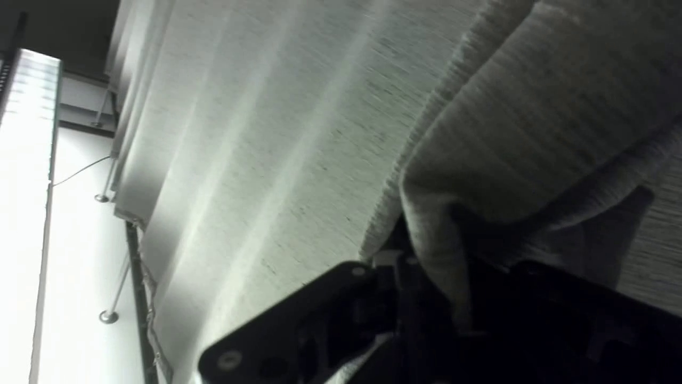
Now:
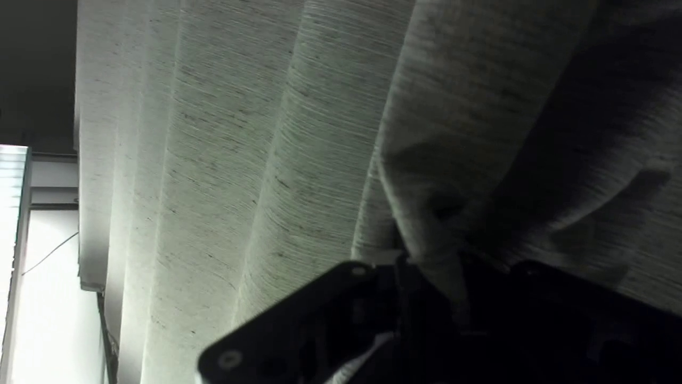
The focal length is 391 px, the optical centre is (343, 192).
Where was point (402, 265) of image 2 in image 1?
on the gripper
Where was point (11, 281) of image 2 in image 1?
[47, 193]
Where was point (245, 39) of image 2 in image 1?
[466, 21]
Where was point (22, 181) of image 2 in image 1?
[55, 95]
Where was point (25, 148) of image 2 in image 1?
[57, 61]
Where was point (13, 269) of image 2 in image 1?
[49, 181]
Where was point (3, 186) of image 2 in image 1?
[34, 95]
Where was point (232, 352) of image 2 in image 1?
on the gripper
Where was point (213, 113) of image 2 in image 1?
[403, 84]
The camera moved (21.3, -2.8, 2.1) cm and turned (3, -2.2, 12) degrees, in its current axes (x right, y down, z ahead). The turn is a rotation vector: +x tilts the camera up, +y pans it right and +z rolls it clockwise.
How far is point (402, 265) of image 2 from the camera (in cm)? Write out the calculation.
Same point in image 1: it moves with the camera, so can't triangulate
Depth by eye ≈ 12.6 cm
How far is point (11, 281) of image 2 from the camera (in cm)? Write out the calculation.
Same point in image 1: (47, 193)
Lens distortion: small
Without the rotation = (47, 193) rotated by (-3, 2.2, -12) degrees = (77, 272)
Shift in x = 77 − 11 = 66 px
Pixels from centre = 77 − 343 = -266 px
Depth = (focal length × move right − pixels from centre × move ahead) ÷ shift = (391 × 21.3 − (-266) × 2.1) ÷ 66 = (8328.3 − (-558.6)) ÷ 66 = 8886.9 ÷ 66 = 134.7 cm
